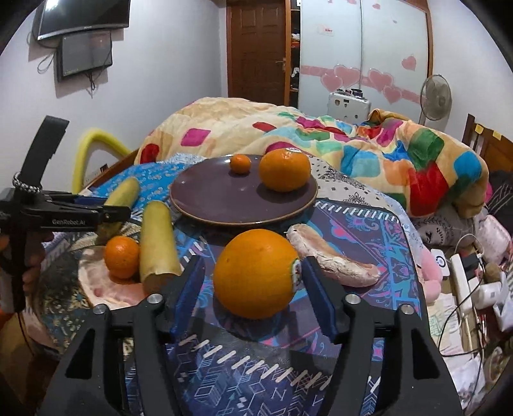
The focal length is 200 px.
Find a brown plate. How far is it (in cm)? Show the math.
Location: (211, 194)
Opposite edges: (170, 190), (317, 190)
Apparent size = 317 - 170 = 147 px
True size ~ 18.5 cm
Depth = focal length * true size / apparent size = 200 * 18.5 / 147 = 25.2 cm
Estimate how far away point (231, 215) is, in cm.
21.9
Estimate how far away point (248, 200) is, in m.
0.245
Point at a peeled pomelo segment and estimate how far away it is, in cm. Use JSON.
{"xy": [349, 272], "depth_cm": 13.8}
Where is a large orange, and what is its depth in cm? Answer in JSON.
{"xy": [284, 169], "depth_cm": 22.5}
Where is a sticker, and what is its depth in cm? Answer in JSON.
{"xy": [296, 269], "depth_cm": 10.6}
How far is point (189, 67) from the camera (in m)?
1.616
